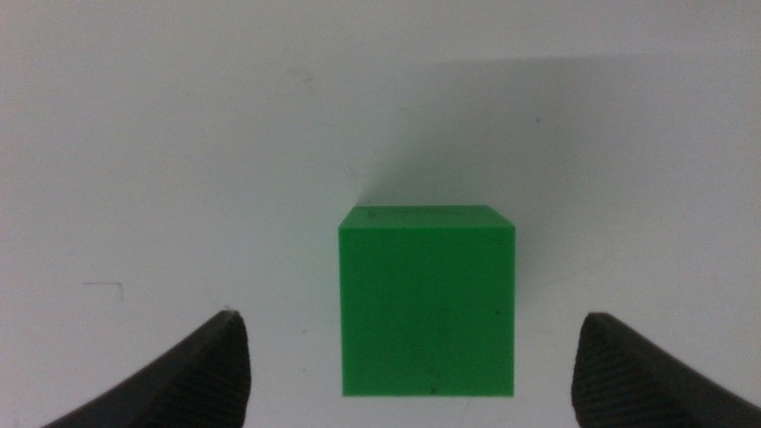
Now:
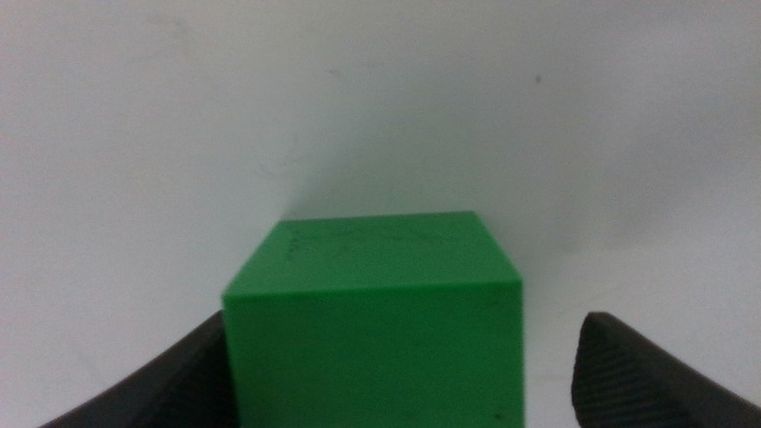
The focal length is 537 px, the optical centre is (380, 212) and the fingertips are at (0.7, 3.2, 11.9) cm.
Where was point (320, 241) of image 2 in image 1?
[388, 213]
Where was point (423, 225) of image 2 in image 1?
[455, 211]
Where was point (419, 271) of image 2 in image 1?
[455, 226]
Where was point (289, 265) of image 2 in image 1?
[372, 219]
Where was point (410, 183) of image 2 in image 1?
[447, 185]
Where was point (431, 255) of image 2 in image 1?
[461, 222]
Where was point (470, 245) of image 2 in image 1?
[484, 215]
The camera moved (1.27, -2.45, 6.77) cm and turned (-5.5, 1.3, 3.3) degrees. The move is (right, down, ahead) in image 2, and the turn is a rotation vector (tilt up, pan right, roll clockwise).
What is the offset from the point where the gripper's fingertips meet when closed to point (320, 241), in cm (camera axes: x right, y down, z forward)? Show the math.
Same point in image 1: (388, 213)
Lens distortion: small
With the camera's turn undone = (388, 213) rotated by (5.5, -1.3, -3.3) degrees = (374, 161)
Disparity in y = 161 - 241 = -80 px
Pixels from centre = 161 - 212 = -51 px
Depth = (focal length * move down - pixels from centre * move ahead) / disparity = (537 * (-2.45) - (-51) * 6.77) / (-80) = (-1315.65 - (-345.27)) / (-80) = -970.38 / (-80) = 12.1 cm
Right of the camera = (x - centre x) * depth / focal length = (320 - 380) * 12.1 / 537 = -1.4 cm
Down from the camera = (y - centre y) * depth / focal length = (241 - 212) * 12.1 / 537 = 0.7 cm
Offset = (right, down, depth) - fingertips = (-1.4, 0.7, 12.1) - (0.7, 3.2, 11.9) = (-2.1, -2.5, 0.2) cm
Between the fingers? no
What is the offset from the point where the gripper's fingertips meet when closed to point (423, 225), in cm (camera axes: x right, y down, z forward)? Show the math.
Same point in image 1: (455, 211)
Lens distortion: small
With the camera's turn undone = (455, 211) rotated by (5.5, -1.3, -3.3) degrees = (441, 155)
Disparity in y = 155 - 225 = -70 px
Pixels from centre = 155 - 212 = -57 px
Depth = (focal length * move down - pixels from centre * move ahead) / disparity = (537 * (-2.45) - (-57) * 6.77) / (-70) = (-1315.65 - (-385.89)) / (-70) = -929.76 / (-70) = 13.3 cm
Right of the camera = (x - centre x) * depth / focal length = (423 - 380) * 13.3 / 537 = 1.1 cm
Down from the camera = (y - centre y) * depth / focal length = (225 - 212) * 13.3 / 537 = 0.3 cm
Offset = (right, down, depth) - fingertips = (1.1, 0.3, 13.3) - (0.7, 3.2, 11.9) = (0.4, -2.9, 1.4) cm
Between the fingers? no
